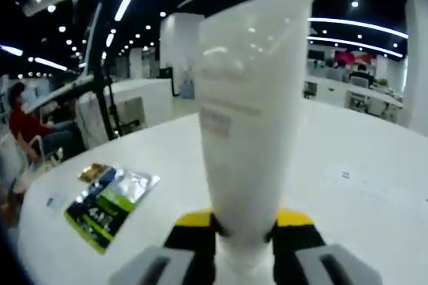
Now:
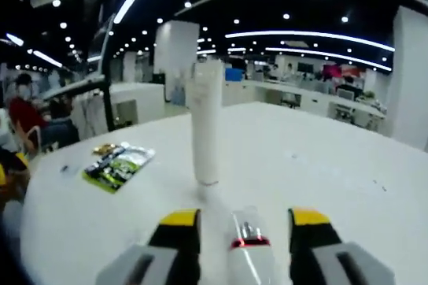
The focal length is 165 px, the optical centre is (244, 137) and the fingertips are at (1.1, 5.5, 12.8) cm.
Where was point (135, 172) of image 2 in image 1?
[129, 212]
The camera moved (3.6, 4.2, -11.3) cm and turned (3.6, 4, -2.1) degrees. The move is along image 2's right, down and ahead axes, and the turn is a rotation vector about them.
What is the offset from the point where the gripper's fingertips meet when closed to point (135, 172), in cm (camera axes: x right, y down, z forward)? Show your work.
Same point in image 1: (129, 212)
Lens distortion: too large to triangulate
Depth by eye ≈ 25.7 cm
Right of the camera ≈ -20.6 cm
Down from the camera ≈ 6.5 cm
From the fingertips = (right, down, depth) - fingertips = (-20.6, 6.5, 25.7) - (1.1, 5.5, 12.8) = (-21.7, 1.0, 12.9) cm
Would the fingertips close on that exact spot? no
